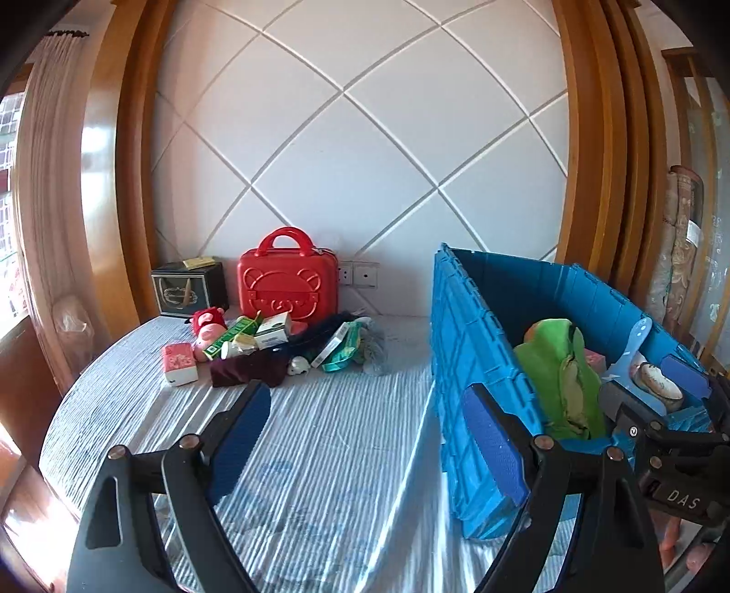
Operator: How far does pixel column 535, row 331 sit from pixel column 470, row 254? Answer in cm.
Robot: Pixel column 470, row 254 and pixel column 535, row 331 sit about 36.2 cm from each other.
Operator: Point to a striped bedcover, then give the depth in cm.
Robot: column 329, row 438, 49.6 cm
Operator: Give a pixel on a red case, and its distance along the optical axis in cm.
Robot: column 287, row 284, 75.9 cm
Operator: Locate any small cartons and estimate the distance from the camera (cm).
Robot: column 180, row 362, 57.3 cm
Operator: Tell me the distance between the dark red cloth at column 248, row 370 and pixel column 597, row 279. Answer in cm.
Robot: The 3D distance between the dark red cloth at column 248, row 370 and pixel column 597, row 279 comes to 85.0 cm.
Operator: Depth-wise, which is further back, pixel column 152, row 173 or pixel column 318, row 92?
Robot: In this photo, of pixel column 152, row 173 and pixel column 318, row 92, the more distant one is pixel column 152, row 173.
